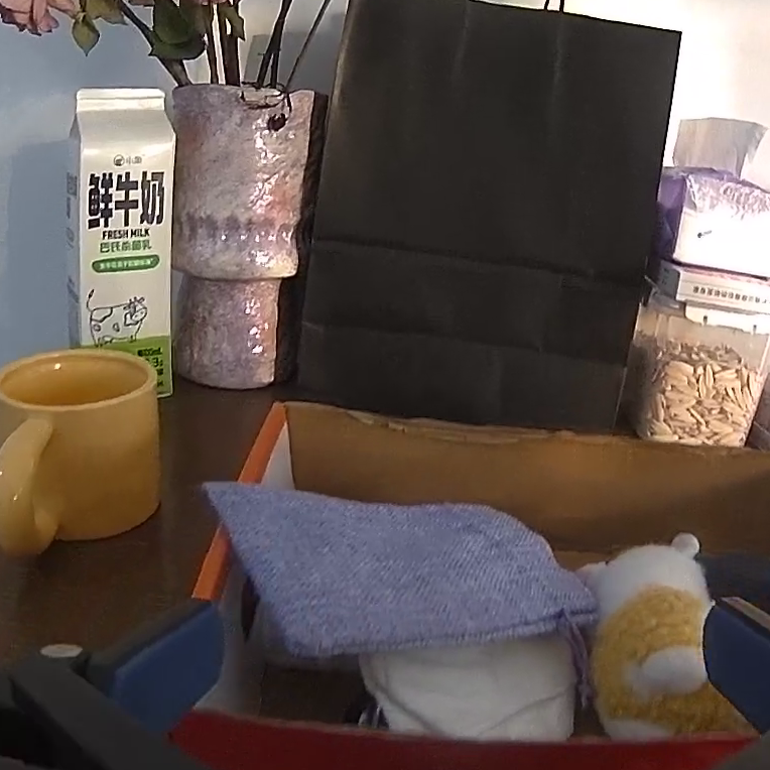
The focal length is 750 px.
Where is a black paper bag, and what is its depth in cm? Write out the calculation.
Position in the image: (491, 231)
Opposite edges: (316, 186), (656, 243)
Span in pixels = √((656 − 316)² + (243 − 186)²) = 345 px
Physical span ≈ 25.6 cm
Distance = focal length × physical span / span in pixels = 750 × 25.6 / 345 = 55.7 cm
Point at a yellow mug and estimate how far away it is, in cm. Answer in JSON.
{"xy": [77, 441], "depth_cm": 33.2}
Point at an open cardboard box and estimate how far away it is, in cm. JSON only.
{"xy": [551, 474], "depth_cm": 40.4}
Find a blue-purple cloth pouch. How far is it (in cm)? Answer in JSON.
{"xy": [390, 572], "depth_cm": 26.0}
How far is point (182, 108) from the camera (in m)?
0.501
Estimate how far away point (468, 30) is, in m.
0.505
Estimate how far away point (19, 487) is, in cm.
29.4
